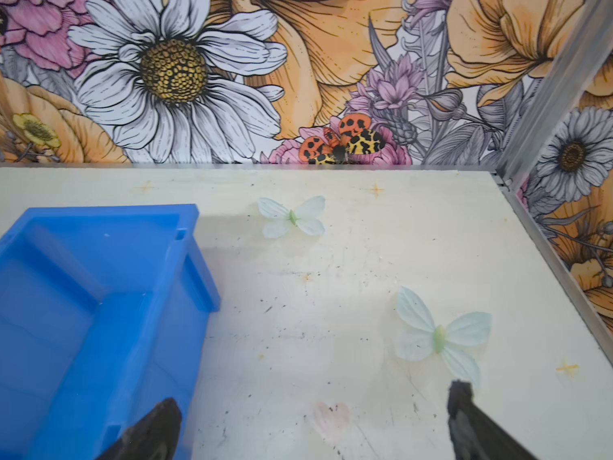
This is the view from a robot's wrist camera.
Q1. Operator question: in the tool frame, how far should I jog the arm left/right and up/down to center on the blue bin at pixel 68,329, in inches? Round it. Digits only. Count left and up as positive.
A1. [+10, -4]

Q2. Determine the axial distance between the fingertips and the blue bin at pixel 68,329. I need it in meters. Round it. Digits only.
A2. 0.15

